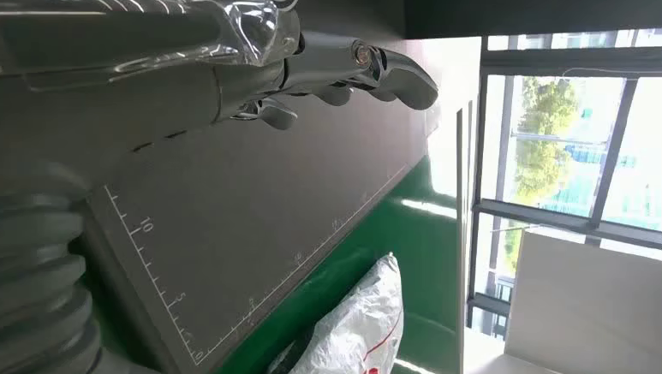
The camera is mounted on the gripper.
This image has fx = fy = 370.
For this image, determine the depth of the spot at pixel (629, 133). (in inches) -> 90.3 inches
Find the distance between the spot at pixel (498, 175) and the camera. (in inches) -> 121.1 inches
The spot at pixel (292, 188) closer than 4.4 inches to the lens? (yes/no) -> no
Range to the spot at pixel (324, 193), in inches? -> 11.9 inches
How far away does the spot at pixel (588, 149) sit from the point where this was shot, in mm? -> 2535 millimetres
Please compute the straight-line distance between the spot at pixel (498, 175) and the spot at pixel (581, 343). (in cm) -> 139.6 centimetres
